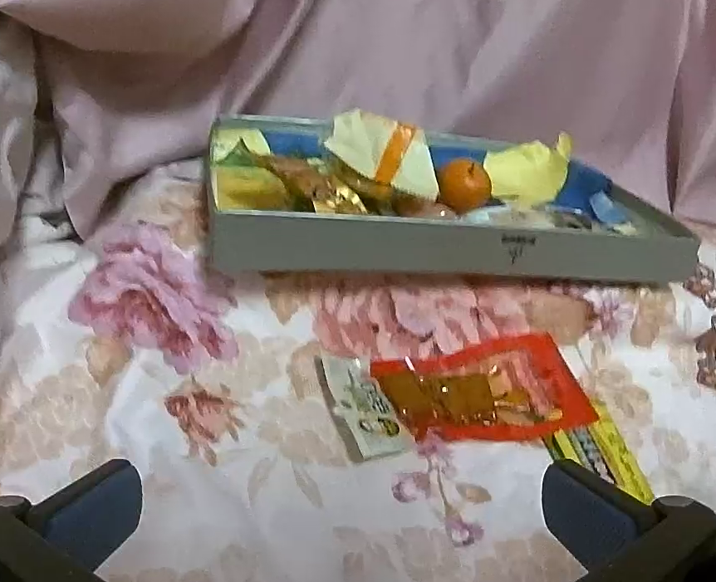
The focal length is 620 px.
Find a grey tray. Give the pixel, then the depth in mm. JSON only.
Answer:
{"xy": [443, 246], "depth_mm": 357}

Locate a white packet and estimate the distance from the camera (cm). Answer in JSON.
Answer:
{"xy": [365, 408], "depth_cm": 35.2}

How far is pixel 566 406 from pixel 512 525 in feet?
0.31

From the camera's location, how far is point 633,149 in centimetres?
77.3

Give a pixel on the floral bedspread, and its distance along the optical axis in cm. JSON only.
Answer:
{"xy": [502, 558], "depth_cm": 28.3}

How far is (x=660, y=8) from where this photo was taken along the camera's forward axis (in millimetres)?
659

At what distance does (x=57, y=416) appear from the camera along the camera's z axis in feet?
1.02

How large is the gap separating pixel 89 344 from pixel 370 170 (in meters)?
0.21

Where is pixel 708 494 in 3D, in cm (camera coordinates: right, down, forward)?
(22.4, 12.7, 33.5)

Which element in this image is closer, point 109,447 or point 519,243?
point 109,447

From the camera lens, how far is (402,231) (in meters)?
0.34

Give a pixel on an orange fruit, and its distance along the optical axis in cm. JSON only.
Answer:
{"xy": [464, 184], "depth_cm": 39.3}

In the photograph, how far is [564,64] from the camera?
0.65 meters

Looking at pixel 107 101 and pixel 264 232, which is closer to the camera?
pixel 264 232

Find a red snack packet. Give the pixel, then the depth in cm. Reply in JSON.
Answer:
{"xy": [481, 396], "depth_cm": 36.7}

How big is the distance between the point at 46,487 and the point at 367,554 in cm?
15.9

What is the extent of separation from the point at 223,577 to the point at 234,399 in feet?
0.40

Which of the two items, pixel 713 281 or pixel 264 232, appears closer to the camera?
pixel 264 232

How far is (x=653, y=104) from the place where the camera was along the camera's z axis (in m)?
0.75

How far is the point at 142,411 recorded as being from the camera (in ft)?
1.05

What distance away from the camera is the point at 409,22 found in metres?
0.62

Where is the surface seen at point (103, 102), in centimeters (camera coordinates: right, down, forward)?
(-18.9, -14.3, 42.2)
